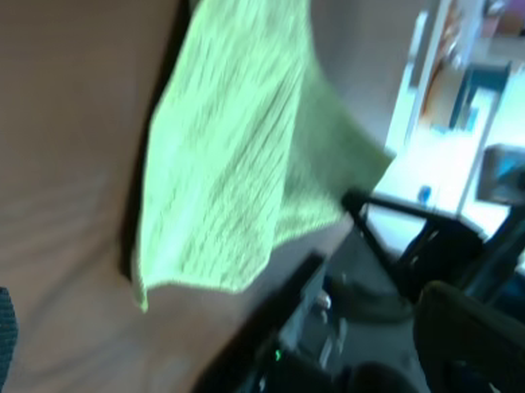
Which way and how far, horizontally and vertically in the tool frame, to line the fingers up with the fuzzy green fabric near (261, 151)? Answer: 3.4 centimeters to the right, then 4.4 centimeters down
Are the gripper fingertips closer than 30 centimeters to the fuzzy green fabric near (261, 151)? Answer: Yep
